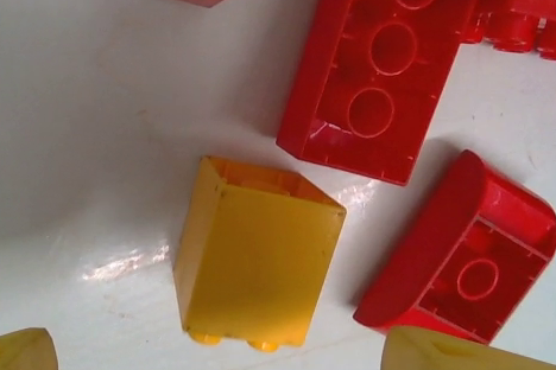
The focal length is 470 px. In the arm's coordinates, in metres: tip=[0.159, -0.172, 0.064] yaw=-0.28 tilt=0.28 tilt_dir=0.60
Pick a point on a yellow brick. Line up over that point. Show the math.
Yellow brick: pixel (254, 250)
Going straight down, the gripper lands at: (205, 309)
Offset right in the picture: about 0.012 m
Offset up in the picture: about 0.014 m
Picture right, in the arm's axes = (cos(yaw), sin(yaw)) = (cos(-0.28), sin(-0.28)) = (0.961, -0.276)
Picture up, in the arm's axes = (-sin(yaw), cos(yaw)) = (0.276, 0.961)
Move = offset right * picture right + offset up * picture up = 0.012 * (0.961, -0.276) + 0.014 * (0.276, 0.961) = (0.015, 0.010) m
New position = tip + move = (0.159, -0.172) + (0.015, 0.010) = (0.174, -0.162) m
Distance to move = sqrt(0.015^2 + 0.010^2) = 0.018 m
Lined up to begin with (within 0.02 m)? 0.018 < 0.02, so yes
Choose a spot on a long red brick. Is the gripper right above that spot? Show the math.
Long red brick: pixel (383, 37)
Going straight down, the gripper lands at: (205, 309)
Offset right in the picture: about 0.046 m
Offset up in the picture: about 0.062 m
Picture right, in the arm's axes = (cos(yaw), sin(yaw)) = (cos(-0.28), sin(-0.28)) = (0.961, -0.276)
Picture up, in the arm's axes = (-sin(yaw), cos(yaw)) = (0.276, 0.961)
Move = offset right * picture right + offset up * picture up = 0.046 * (0.961, -0.276) + 0.062 * (0.276, 0.961) = (0.061, 0.047) m
New position = tip + move = (0.159, -0.172) + (0.061, 0.047) = (0.220, -0.125) m
Distance to move = sqrt(0.061^2 + 0.047^2) = 0.077 m
Lined up (within 0.02 m)? 0.077 >= 0.02, so no
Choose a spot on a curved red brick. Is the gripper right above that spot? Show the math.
Curved red brick: pixel (460, 268)
Going straight down, the gripper lands at: (205, 309)
Offset right in the picture: about 0.074 m
Offset up in the picture: about -0.002 m
Picture right, in the arm's axes = (cos(yaw), sin(yaw)) = (cos(-0.28), sin(-0.28)) = (0.961, -0.276)
Picture up, in the arm's axes = (-sin(yaw), cos(yaw)) = (0.276, 0.961)
Move = offset right * picture right + offset up * picture up = 0.074 * (0.961, -0.276) + (-0.002) * (0.276, 0.961) = (0.071, -0.022) m
New position = tip + move = (0.159, -0.172) + (0.071, -0.022) = (0.230, -0.194) m
Distance to move = sqrt(0.071^2 + (-0.022)^2) = 0.074 m
Lined up (within 0.02 m)? 0.074 >= 0.02, so no
